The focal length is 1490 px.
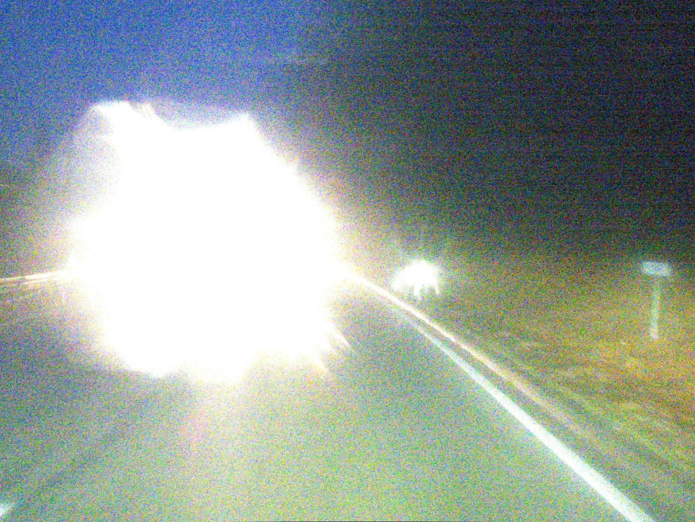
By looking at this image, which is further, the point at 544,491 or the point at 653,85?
the point at 653,85

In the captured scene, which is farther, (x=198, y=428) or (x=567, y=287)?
(x=567, y=287)

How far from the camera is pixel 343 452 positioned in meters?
10.5

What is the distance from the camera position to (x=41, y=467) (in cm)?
955

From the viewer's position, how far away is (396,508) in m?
8.30

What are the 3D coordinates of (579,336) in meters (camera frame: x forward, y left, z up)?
(19.79, -3.08, -1.00)

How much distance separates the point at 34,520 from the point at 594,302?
15093mm

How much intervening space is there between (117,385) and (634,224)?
56.9ft

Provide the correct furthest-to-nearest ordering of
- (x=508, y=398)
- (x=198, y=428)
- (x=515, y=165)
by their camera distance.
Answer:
(x=515, y=165) → (x=508, y=398) → (x=198, y=428)

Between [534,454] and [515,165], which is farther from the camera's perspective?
[515,165]

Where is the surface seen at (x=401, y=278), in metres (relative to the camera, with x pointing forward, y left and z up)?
(39.36, -1.43, -0.45)

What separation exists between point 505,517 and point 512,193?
43062mm

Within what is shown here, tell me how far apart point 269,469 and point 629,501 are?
2335mm

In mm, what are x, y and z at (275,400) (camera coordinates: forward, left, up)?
(13993, 678, -1304)

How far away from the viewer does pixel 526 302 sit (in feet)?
92.6

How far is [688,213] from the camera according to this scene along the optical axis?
27.2m

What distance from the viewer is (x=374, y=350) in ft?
63.5

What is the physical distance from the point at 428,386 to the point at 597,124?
27095mm

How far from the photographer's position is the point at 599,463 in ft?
32.9

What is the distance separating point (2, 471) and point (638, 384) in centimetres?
728

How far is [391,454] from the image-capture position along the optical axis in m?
10.3

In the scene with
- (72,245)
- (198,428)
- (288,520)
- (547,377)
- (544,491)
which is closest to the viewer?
(288,520)

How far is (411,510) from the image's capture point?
8.39 metres
